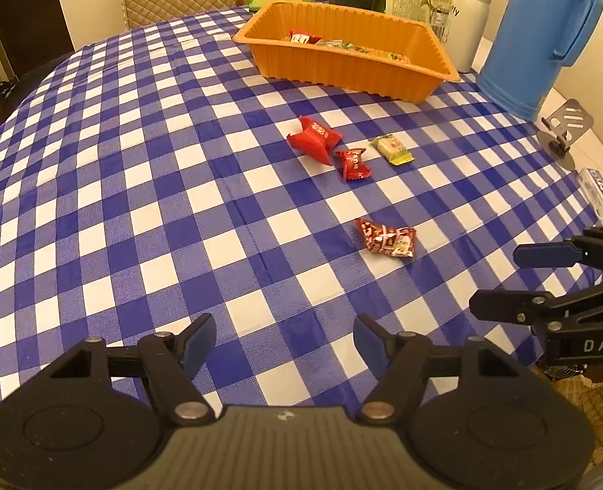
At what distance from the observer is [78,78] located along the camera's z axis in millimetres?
373

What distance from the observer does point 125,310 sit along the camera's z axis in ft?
0.677

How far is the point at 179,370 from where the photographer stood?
7.4 cm

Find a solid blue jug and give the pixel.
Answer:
(540, 46)

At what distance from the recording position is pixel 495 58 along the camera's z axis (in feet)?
1.243

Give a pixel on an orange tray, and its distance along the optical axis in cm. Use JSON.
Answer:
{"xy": [349, 71], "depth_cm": 33.8}

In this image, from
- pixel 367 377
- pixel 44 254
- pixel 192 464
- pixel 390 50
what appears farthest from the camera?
pixel 390 50

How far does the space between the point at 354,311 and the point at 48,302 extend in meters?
0.249

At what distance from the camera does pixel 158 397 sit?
0.062 m

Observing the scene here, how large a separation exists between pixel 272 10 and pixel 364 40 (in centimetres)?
15.8

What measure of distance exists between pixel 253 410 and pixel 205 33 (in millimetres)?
591

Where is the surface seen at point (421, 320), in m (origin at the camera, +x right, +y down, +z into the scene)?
(0.090, 0.057, 0.222)

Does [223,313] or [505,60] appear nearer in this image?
[223,313]

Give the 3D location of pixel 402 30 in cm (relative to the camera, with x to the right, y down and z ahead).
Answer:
(17.1, -34.9, 41.5)

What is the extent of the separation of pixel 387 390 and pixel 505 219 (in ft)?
0.968

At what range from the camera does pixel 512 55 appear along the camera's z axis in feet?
1.126

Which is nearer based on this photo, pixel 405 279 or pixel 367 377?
pixel 367 377

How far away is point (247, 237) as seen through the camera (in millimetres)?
247

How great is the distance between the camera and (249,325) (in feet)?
0.691
